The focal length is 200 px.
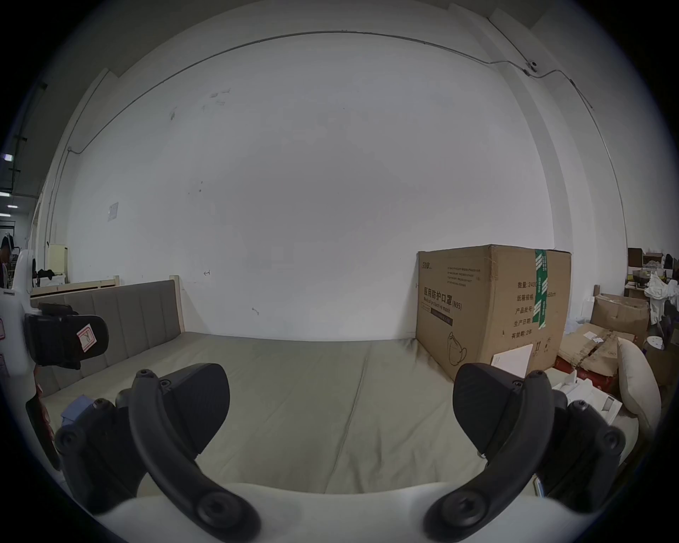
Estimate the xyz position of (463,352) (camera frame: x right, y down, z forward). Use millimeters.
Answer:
(436, 285, 584)

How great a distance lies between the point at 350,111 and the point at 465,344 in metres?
1.421

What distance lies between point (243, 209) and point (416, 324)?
4.009 feet

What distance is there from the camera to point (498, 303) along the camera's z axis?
1.539ft

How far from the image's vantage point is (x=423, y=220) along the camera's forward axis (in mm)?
1065

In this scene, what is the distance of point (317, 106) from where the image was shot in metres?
1.035

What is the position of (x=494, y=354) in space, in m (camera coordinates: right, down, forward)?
(0.492, 0.261, 0.476)

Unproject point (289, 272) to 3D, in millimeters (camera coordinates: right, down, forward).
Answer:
(-277, 2, 1084)

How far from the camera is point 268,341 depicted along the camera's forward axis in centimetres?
105.1

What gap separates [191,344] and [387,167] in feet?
5.009

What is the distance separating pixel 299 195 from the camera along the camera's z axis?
106.5 centimetres

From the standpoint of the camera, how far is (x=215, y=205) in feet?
3.488

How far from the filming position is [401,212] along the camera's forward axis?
106.7 cm

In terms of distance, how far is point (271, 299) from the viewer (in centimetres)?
109.0

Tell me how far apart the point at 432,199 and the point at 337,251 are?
0.645m

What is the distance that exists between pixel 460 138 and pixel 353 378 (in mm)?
1581

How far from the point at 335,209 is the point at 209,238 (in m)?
0.796

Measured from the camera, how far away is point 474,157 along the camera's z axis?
1030 mm
